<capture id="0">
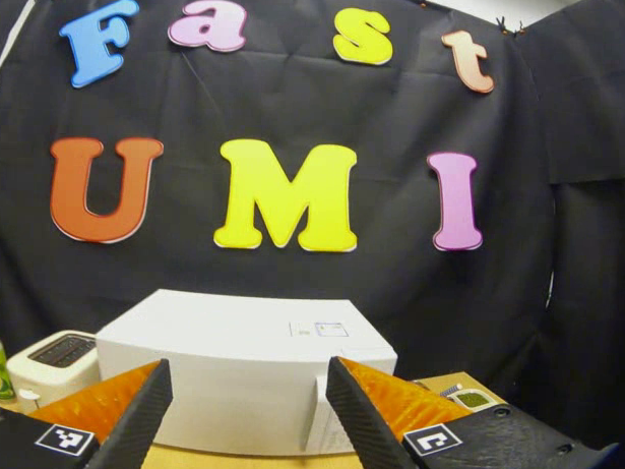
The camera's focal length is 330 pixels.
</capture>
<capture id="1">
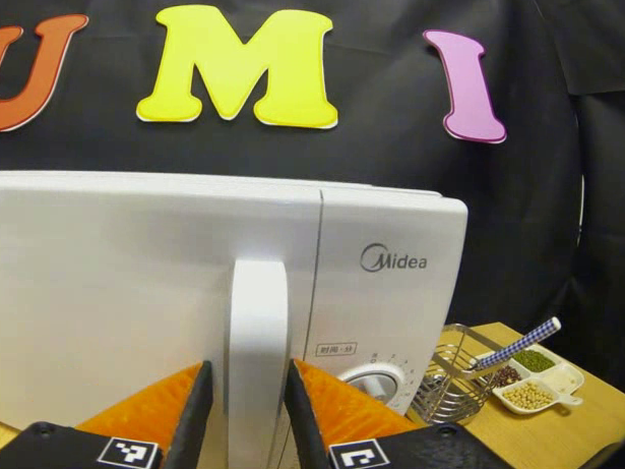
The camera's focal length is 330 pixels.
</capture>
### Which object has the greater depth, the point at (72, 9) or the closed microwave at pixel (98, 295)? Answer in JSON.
{"answer": "point at (72, 9)"}

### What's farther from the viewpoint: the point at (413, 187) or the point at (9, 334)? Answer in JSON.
{"answer": "point at (413, 187)"}

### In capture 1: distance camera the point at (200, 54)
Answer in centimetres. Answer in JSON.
{"answer_cm": 46.3}

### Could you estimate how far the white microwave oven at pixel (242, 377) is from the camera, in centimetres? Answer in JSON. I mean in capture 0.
{"answer_cm": 35.1}

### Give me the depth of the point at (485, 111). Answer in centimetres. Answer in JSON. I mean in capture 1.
{"answer_cm": 56.1}

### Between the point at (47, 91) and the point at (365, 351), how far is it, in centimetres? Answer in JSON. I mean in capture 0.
{"answer_cm": 106.2}

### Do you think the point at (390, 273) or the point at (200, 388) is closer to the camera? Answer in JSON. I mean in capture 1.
{"answer": "point at (200, 388)"}

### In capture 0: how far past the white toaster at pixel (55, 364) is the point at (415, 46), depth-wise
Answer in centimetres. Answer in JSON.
{"answer_cm": 50.8}

